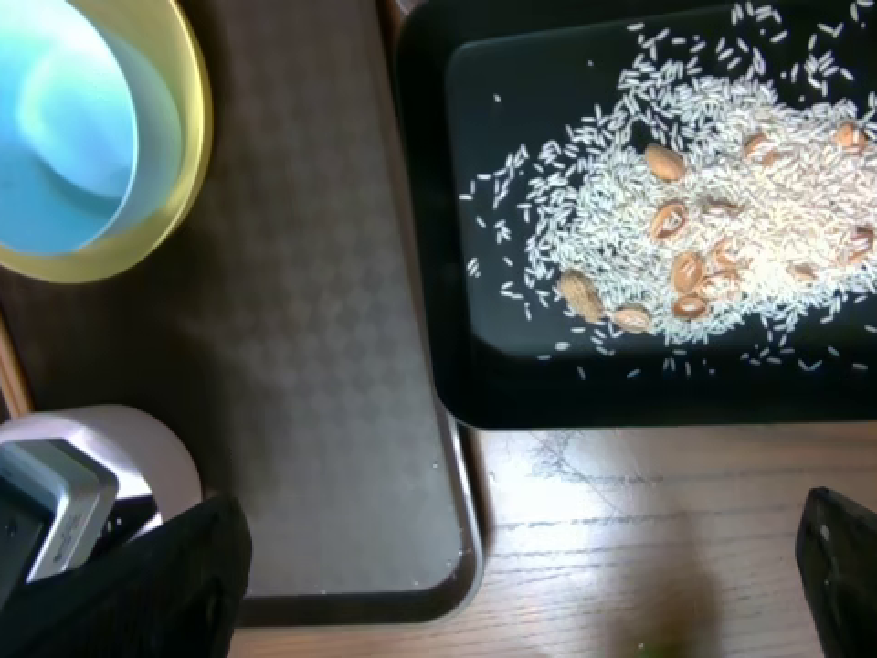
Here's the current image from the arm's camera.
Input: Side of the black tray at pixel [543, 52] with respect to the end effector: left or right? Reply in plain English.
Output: In this image, the black tray at pixel [543, 52] sits on the gripper's right.
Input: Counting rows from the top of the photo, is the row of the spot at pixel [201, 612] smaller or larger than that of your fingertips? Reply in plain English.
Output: The row number is larger for the spot at pixel [201, 612].
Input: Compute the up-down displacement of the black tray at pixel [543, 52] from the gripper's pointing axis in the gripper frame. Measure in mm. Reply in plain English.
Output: Seen from the wrist camera, the black tray at pixel [543, 52] sits off the gripper axis vertically, at 73 mm up.
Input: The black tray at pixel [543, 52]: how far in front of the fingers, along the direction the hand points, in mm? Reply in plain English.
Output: The fingertips would draw even with the black tray at pixel [543, 52] after a forward move of 225 mm.
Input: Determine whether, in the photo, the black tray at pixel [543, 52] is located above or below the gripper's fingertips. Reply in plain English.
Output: The black tray at pixel [543, 52] appears above the gripper's fingertips in the photo.
